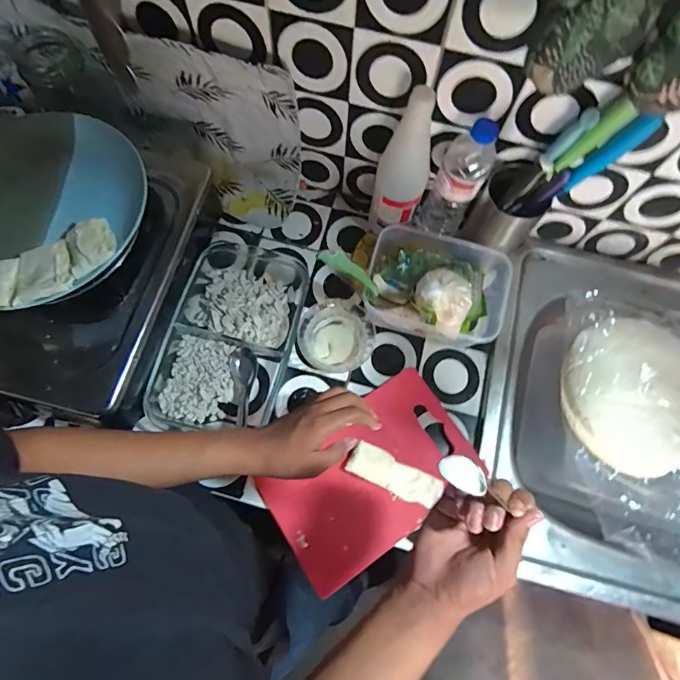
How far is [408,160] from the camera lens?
57.4cm

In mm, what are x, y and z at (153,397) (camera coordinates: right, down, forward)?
(-268, 82, 616)

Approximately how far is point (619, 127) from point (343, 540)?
0.595 metres

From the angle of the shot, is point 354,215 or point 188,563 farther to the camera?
point 354,215

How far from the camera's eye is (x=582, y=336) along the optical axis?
0.616m

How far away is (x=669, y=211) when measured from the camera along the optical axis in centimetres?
60.2

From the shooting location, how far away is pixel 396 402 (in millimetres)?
639

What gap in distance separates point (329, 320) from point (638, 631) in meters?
1.373

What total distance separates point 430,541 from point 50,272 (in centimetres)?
48.9

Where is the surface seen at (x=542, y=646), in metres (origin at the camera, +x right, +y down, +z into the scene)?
(0.588, 0.891, 1.268)

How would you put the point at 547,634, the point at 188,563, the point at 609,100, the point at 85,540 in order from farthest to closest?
the point at 547,634 → the point at 609,100 → the point at 188,563 → the point at 85,540

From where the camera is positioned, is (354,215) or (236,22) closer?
(236,22)

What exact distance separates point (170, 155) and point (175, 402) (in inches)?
15.86

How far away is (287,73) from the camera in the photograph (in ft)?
1.727

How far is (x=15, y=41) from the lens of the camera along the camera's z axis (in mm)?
568

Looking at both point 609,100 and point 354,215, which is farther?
point 354,215

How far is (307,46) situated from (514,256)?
441mm

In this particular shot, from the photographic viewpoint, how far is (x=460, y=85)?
1.667 ft

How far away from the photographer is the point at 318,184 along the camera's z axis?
0.740 meters

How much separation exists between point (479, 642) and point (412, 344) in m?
1.129

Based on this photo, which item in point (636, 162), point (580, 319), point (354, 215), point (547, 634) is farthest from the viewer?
point (547, 634)

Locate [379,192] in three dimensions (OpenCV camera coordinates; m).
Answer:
(0.057, -0.214, 0.624)

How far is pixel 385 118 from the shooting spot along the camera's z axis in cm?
57.4
